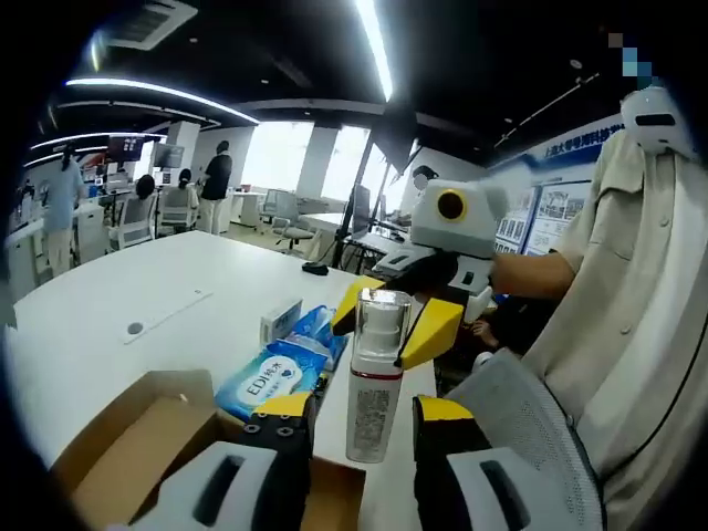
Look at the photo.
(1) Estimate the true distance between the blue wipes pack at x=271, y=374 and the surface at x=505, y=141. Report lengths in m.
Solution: 3.934 meters
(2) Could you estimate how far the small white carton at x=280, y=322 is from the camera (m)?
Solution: 0.413 meters
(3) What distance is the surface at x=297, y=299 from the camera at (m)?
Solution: 0.484 meters
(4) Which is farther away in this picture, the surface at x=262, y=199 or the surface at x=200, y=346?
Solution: the surface at x=262, y=199
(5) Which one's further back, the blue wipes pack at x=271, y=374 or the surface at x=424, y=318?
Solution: the blue wipes pack at x=271, y=374
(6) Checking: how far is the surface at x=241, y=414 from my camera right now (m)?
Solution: 0.219 meters
